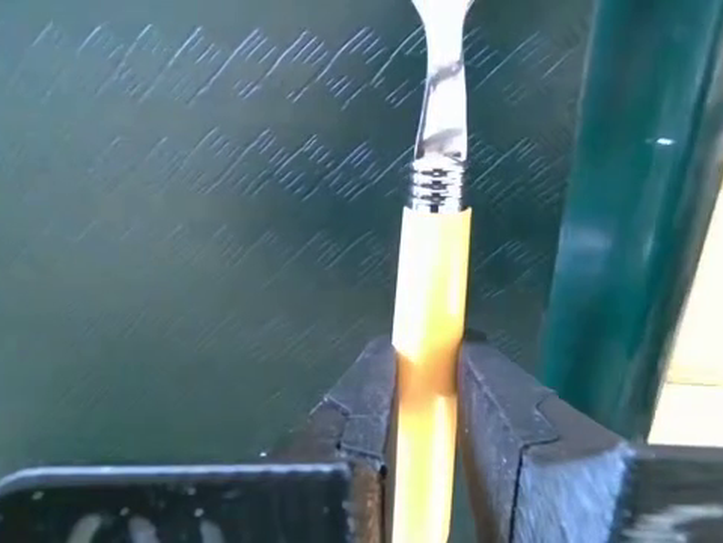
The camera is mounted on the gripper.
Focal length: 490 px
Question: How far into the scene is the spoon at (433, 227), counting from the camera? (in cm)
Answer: About 9.2 cm

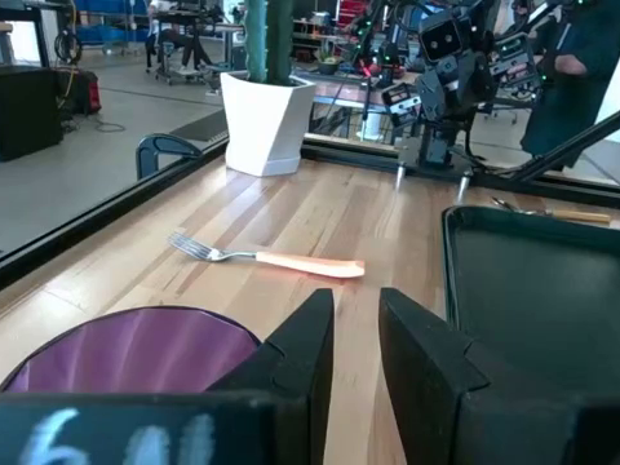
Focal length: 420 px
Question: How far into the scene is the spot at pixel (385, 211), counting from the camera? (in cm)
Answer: About 58.3 cm

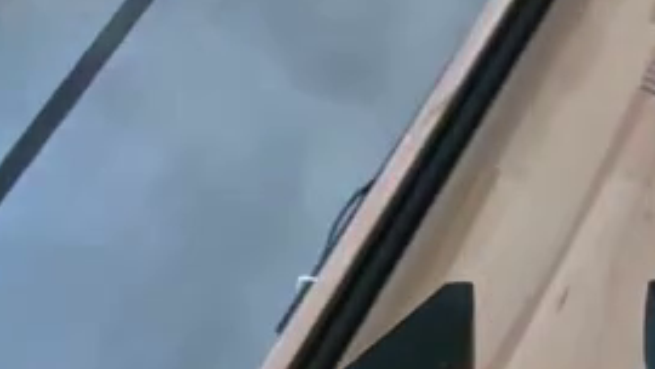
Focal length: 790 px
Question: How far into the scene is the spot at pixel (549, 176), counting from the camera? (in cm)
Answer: About 49.8 cm

